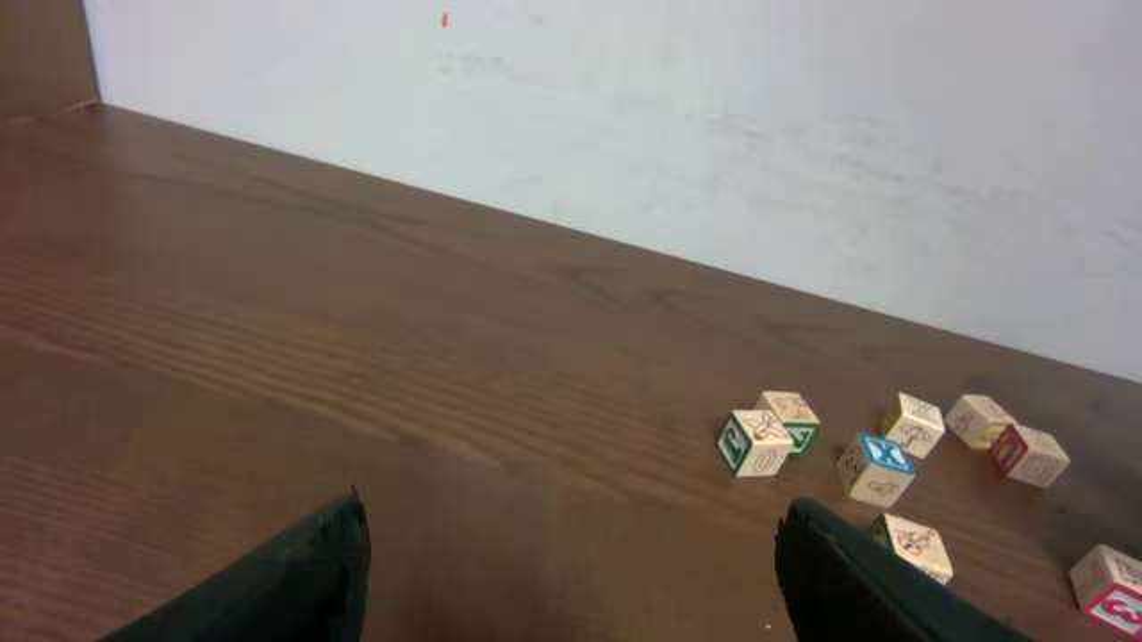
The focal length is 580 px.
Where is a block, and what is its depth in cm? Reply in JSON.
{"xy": [875, 466], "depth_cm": 35.0}
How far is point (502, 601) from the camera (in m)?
0.255
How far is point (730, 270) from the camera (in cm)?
60.8
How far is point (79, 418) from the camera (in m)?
0.279
